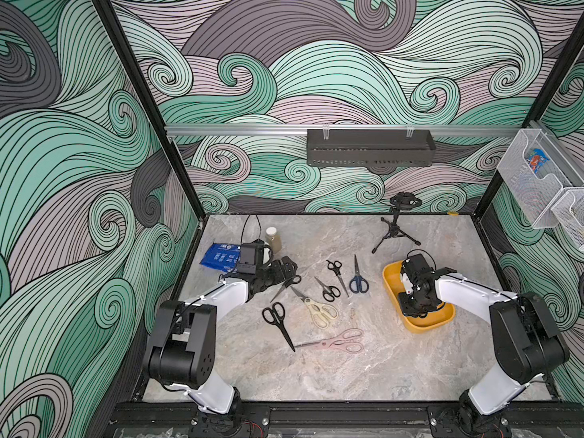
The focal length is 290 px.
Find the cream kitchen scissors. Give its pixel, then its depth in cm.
(320, 313), 93.8 cm
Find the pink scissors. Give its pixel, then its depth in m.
(345, 341), 0.885 m
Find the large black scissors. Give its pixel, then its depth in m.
(275, 315), 0.941 m
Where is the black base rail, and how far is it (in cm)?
(171, 418), 76.2 cm
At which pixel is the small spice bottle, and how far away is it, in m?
(274, 240), 1.048 m
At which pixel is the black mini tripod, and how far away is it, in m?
(403, 201), 0.887 m
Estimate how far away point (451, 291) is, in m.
0.63
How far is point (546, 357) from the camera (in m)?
0.47
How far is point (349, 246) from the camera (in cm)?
113.2
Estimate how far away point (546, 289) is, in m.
0.91
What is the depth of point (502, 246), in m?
1.12
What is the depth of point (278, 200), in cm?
123.8
